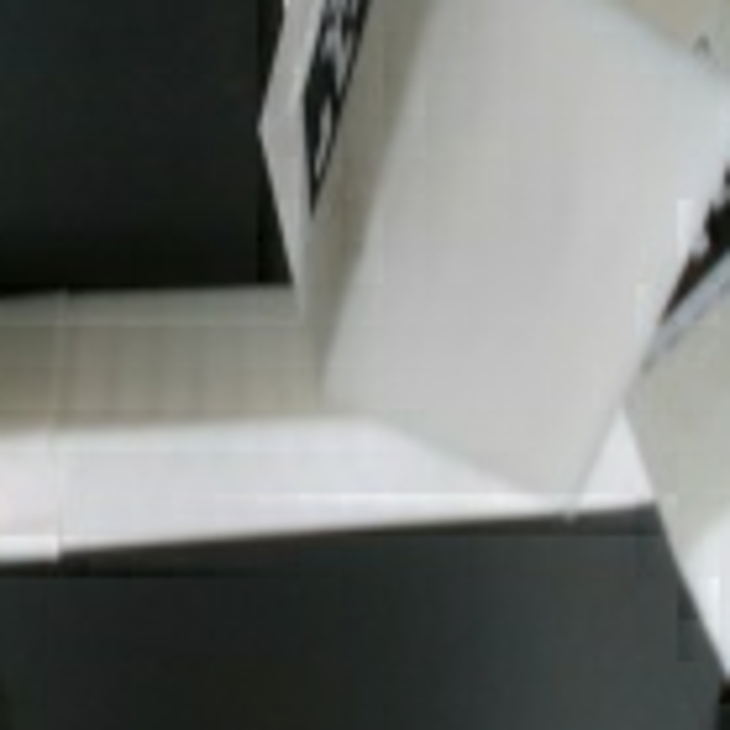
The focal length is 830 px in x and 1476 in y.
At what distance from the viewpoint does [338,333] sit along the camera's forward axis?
0.10 m

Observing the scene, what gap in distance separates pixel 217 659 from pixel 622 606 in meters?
0.13

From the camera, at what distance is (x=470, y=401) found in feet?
0.33

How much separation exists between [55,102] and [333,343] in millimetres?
119

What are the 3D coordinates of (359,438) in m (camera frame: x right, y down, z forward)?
(-0.001, 0.010, 0.198)

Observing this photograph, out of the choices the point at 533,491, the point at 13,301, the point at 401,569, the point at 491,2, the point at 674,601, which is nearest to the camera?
the point at 491,2

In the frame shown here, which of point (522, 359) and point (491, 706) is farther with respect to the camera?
point (491, 706)

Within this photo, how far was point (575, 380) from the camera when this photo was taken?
0.333 ft

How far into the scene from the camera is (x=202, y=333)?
202 millimetres

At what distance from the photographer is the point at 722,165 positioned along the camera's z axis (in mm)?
93

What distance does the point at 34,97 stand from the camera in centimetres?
18.5

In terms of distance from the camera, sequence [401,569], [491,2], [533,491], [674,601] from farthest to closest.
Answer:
[674,601] > [401,569] > [533,491] > [491,2]

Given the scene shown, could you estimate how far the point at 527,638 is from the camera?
0.931 ft

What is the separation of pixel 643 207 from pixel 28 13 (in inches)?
5.48

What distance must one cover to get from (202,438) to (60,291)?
4.7 centimetres

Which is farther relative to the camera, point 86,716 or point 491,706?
point 491,706

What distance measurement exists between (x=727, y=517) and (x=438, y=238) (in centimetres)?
6.6

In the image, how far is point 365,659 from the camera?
275 mm

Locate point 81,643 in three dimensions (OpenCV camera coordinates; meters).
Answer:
(-0.087, 0.048, 0.252)

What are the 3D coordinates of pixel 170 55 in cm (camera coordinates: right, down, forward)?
(-4.5, -4.0, 18.7)

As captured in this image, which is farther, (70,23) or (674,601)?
(674,601)

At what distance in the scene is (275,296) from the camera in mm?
211

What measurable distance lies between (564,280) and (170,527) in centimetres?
12.7
